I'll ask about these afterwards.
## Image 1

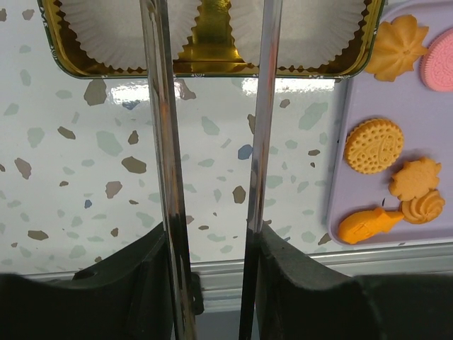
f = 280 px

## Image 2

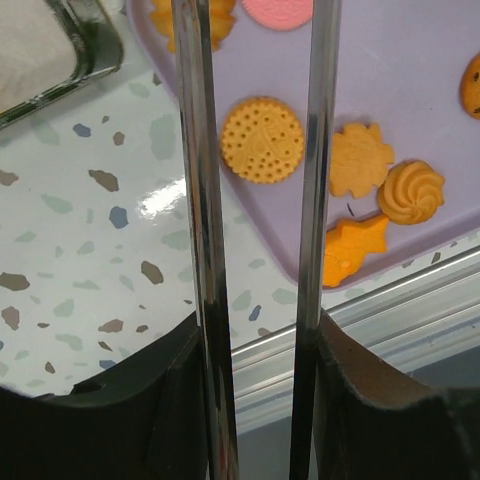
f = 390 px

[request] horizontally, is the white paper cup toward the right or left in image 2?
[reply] left
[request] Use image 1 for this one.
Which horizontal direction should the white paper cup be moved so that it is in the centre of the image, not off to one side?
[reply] left
